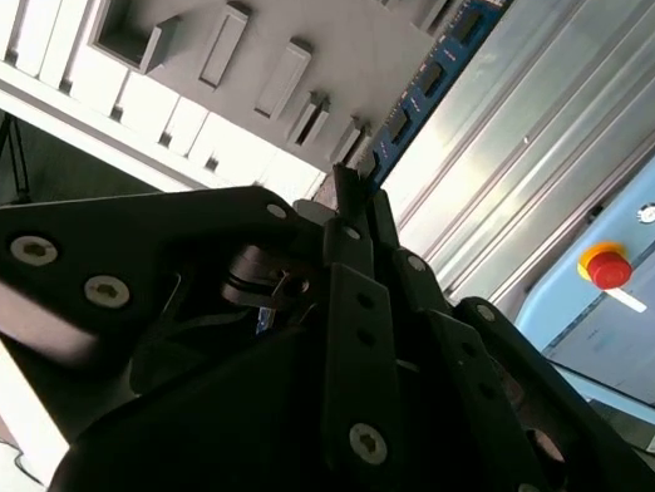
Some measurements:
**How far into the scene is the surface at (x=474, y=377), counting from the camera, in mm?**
Roughly 91 mm from the viewpoint.

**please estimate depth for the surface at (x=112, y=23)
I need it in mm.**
Looks like 310 mm.

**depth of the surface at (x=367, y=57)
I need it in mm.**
I'd estimate 341 mm.

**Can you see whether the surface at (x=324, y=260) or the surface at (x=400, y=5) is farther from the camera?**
My answer is the surface at (x=400, y=5).

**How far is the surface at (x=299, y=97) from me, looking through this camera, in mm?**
The depth is 355 mm.

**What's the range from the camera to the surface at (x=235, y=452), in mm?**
About 64 mm.

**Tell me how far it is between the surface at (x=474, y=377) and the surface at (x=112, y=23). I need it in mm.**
The distance is about 320 mm.

